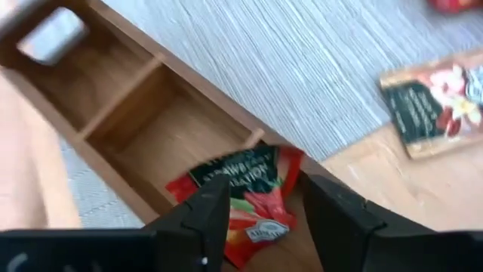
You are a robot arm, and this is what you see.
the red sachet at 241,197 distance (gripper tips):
0.015 metres.
